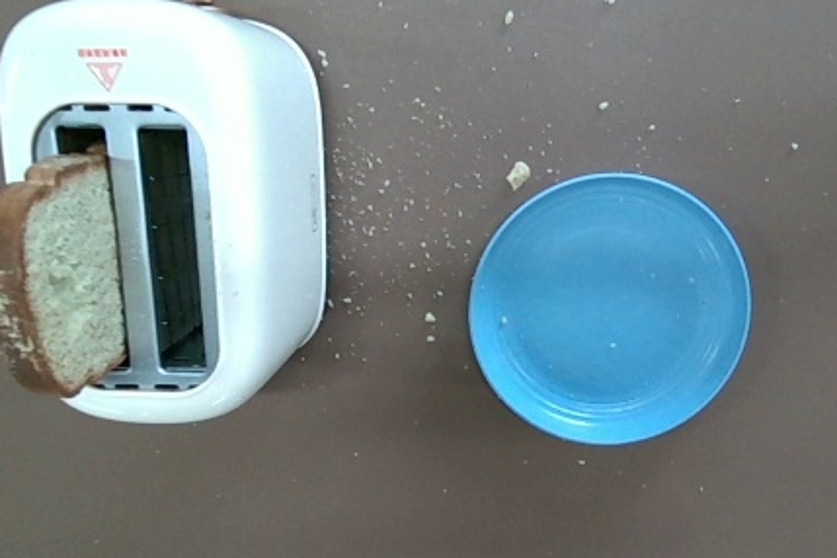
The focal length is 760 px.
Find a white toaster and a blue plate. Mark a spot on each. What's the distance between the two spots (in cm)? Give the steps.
White toaster: pixel (198, 98), depth ~ 36.7 cm
Blue plate: pixel (611, 299), depth ~ 54.6 cm
Difference across the image ~ 25.1 cm
Depth difference = 54.6 - 36.7 = 17.9 cm
Total distance = sqrt(difference across the image**2 + depth difference**2) = sqrt(25.1**2 + 17.9**2) = 30.8 cm
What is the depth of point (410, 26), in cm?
50.7
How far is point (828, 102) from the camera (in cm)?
51.5
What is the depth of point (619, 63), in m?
0.511
